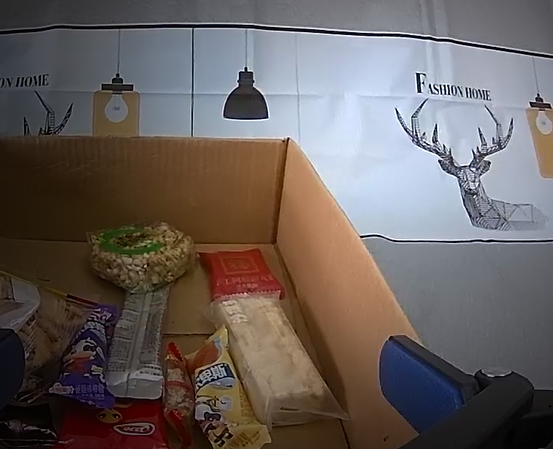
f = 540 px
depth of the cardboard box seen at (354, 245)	0.31 m.
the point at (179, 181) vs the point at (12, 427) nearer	The point at (12, 427).
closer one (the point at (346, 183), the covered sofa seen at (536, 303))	The covered sofa seen at (536, 303).
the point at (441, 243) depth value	0.60 m.
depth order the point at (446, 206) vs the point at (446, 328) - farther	The point at (446, 206).
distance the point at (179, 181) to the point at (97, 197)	0.07 m.
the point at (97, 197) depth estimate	0.47 m.
